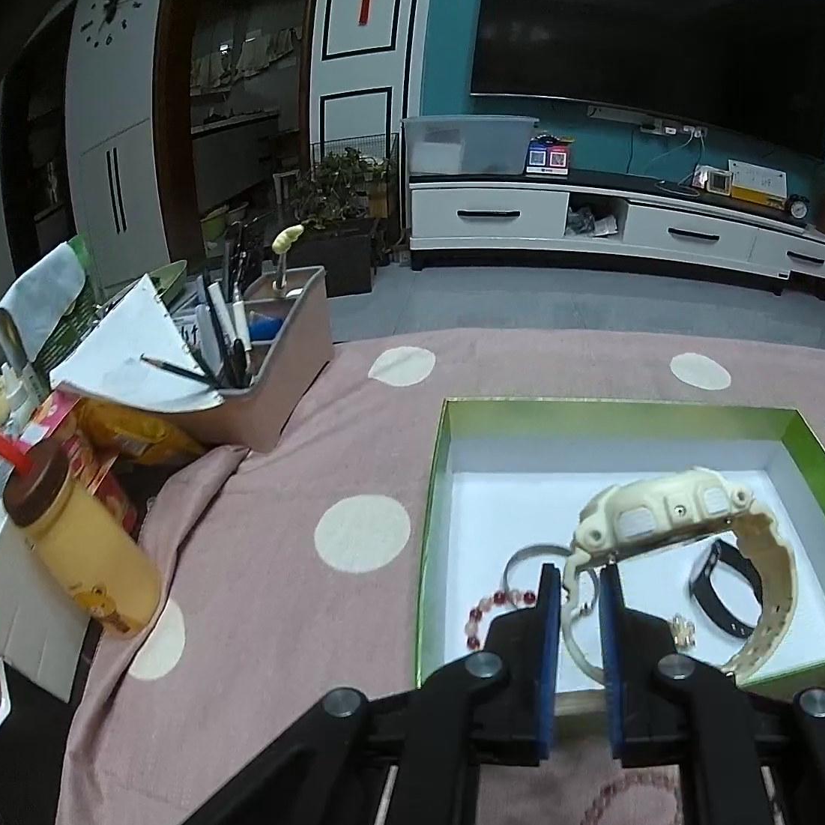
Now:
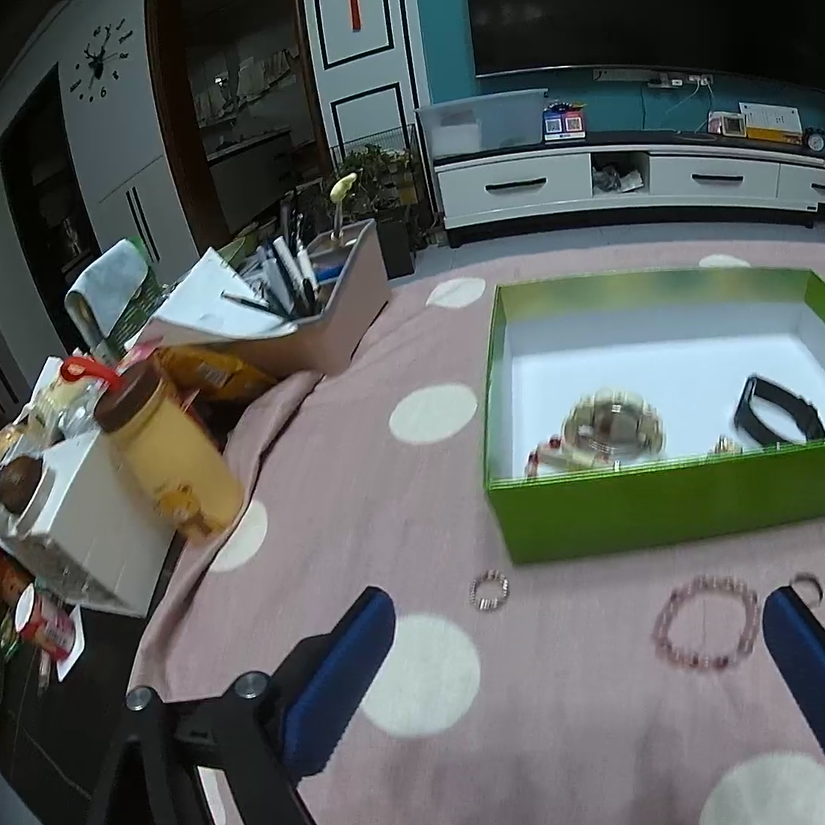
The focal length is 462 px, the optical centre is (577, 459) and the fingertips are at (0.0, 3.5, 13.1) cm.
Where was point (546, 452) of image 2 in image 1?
[489, 608]
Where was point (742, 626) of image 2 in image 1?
[671, 818]
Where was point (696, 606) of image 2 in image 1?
[628, 799]
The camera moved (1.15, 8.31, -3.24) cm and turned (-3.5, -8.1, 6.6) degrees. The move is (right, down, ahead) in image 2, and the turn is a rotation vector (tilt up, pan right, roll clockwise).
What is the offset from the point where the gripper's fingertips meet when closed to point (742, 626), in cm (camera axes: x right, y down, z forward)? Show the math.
Match in image 1: (671, 818)
Lens distortion: too large to triangulate
Depth by eye: about 22.1 cm
Right of the camera: about 8.7 cm
Down from the camera: about 8.8 cm
Offset = (right, down, depth) - fingertips = (8.7, 8.8, 22.1) - (0.0, 3.5, 13.1) = (8.7, 5.3, 9.0) cm
Between the fingers? no
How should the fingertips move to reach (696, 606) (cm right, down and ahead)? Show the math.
Match in image 1: (628, 799)
Lens distortion: too large to triangulate
Depth by eye: about 23.2 cm
Right of the camera: about 6.4 cm
Down from the camera: about 7.9 cm
Offset = (right, down, depth) - fingertips = (6.4, 7.9, 23.2) - (0.0, 3.5, 13.1) = (6.4, 4.4, 10.1) cm
Between the fingers? no
